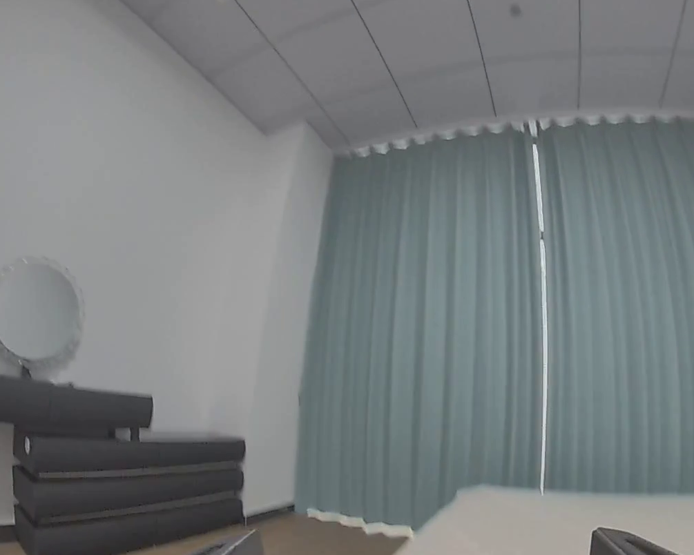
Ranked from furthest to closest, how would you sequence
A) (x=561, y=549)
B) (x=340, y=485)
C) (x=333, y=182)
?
(x=333, y=182) → (x=340, y=485) → (x=561, y=549)

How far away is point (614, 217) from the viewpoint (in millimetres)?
1854

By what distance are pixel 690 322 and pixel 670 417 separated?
0.567 metres

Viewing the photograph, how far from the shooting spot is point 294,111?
9.148ft

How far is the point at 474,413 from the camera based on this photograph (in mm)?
1865

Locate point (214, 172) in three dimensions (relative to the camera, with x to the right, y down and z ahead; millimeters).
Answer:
(-948, -764, 2580)

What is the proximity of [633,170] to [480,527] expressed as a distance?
237.0 cm

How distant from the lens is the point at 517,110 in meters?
2.364

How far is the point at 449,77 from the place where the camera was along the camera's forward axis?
7.379 ft

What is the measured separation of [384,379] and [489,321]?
2.506 ft

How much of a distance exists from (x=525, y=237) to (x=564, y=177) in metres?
0.536

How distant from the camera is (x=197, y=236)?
7.934ft

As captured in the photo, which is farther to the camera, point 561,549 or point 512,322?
point 512,322

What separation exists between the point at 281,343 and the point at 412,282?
0.977 metres

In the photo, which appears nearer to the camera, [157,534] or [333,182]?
[157,534]

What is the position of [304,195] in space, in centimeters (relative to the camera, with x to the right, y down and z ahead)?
(-33.2, -63.5, 285.8)

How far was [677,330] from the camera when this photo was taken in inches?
56.41

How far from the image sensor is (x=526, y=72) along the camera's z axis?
6.676 ft

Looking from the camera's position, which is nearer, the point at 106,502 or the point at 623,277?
the point at 106,502

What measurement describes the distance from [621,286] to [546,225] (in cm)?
60.4

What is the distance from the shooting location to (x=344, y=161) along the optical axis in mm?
3192

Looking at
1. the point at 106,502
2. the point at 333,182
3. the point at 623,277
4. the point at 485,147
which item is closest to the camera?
the point at 106,502

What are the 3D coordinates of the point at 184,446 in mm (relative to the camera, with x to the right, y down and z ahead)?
(-891, 832, 1702)
